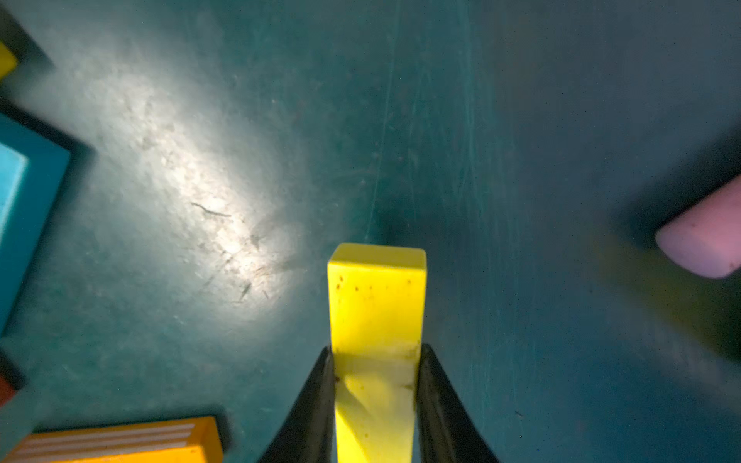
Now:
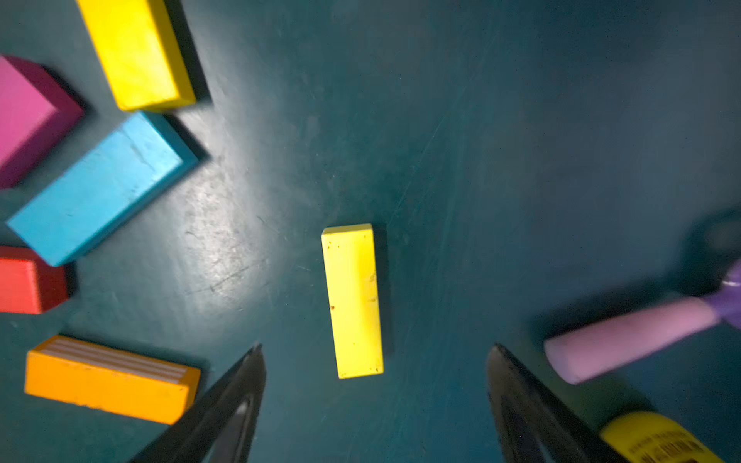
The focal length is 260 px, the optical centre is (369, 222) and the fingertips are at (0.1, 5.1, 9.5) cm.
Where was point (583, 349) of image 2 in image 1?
[726, 223]
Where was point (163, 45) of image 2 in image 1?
out of view
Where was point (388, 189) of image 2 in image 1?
[363, 91]
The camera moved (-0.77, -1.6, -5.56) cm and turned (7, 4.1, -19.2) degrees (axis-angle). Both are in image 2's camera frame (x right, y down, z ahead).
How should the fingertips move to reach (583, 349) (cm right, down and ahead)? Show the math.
In image 1: (726, 223)
Lens distortion: small
Corrected for the turn = (726, 223) rotated by (-7, -4.1, 19.2) degrees = (664, 361)
Shift in x = 664 - 583 = 81 px
Pixels from centre = 664 - 369 = 295 px
Depth = (focal length × move right - pixels from centre × move ahead) / shift = (260 × (-0.77) - 295 × (-5.56)) / 81 = (-200.2 - (-1640.2)) / 81 = 1440 / 81 = 17.8 cm
Right of the camera ≈ 14.7 cm
Down from the camera ≈ 8.2 cm
Offset = (right, down, depth) - fingertips = (14.7, 8.2, 17.8) - (0.1, 5.1, 9.5) = (14.6, 3.1, 8.3) cm
Would the fingertips close on that exact spot? no
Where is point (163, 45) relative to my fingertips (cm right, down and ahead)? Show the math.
In image 1: out of view, so can't triangulate
Depth by eye ≈ 12.6 cm
Right of the camera ≈ -10.0 cm
Down from the camera ≈ -8.0 cm
Offset = (right, down, depth) - fingertips = (-10.0, -8.0, 12.6) - (0.1, 5.1, 9.5) = (-10.1, -13.1, 3.1) cm
Would the fingertips close on that exact spot? no
